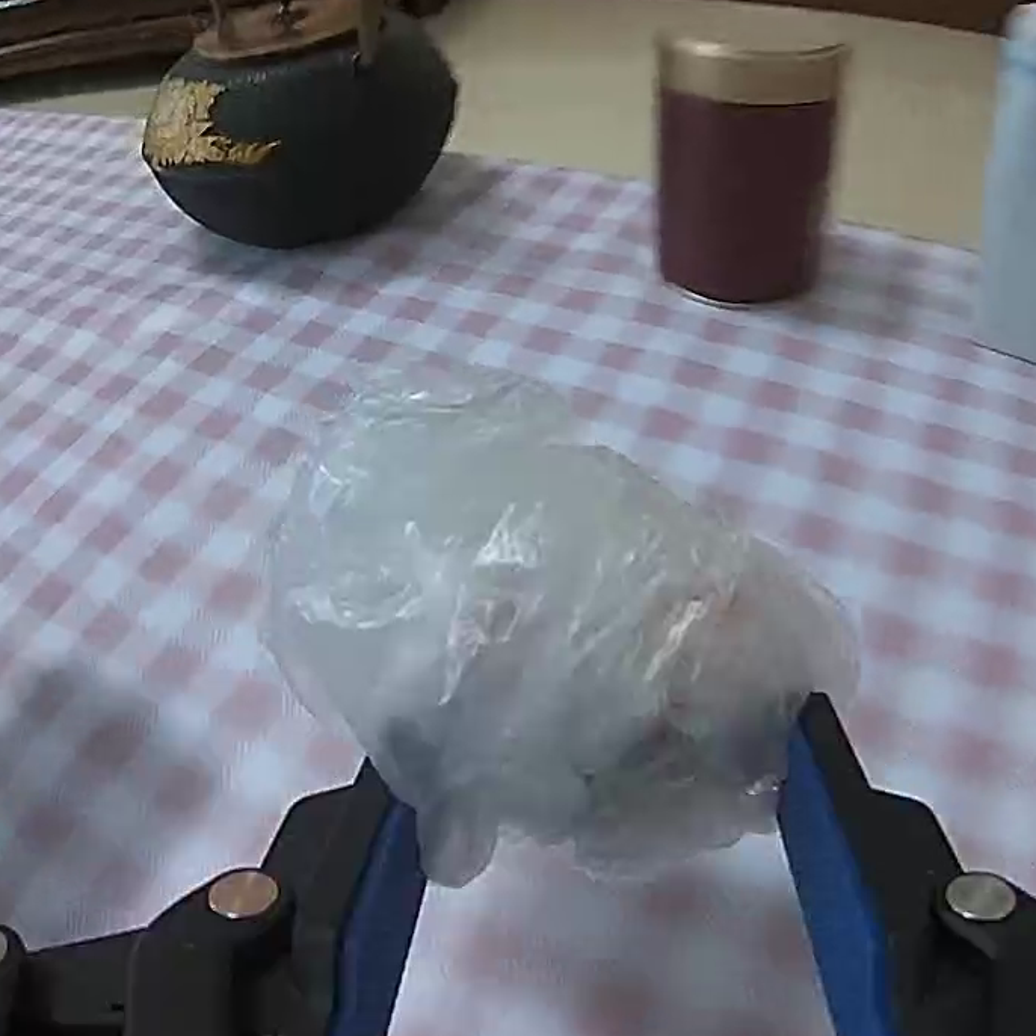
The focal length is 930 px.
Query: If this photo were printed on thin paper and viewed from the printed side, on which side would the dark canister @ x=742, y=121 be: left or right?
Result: right
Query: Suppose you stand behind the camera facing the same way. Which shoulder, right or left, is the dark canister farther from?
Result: left
